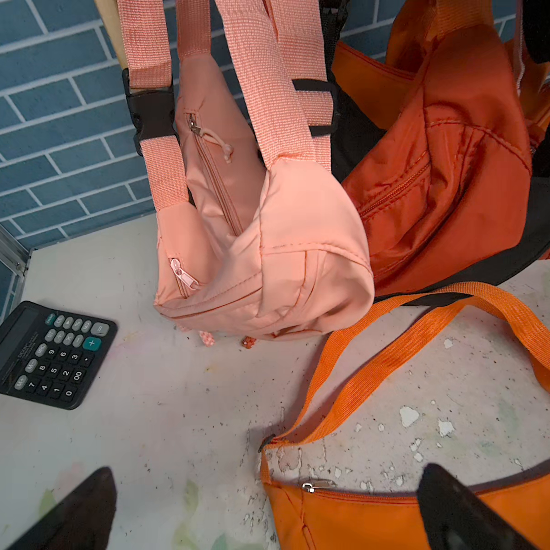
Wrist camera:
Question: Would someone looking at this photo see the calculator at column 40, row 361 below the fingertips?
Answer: no

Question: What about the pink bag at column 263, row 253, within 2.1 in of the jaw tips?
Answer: no

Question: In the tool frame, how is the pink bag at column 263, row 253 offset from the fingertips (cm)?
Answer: 0.3 left, then 2.5 up, then 11.2 forward

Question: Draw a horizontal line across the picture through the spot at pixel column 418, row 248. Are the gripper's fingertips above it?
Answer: no

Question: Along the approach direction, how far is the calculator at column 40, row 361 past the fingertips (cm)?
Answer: 26.2

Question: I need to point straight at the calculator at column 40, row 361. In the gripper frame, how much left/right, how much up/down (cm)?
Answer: 29.8 left, then 16.8 down

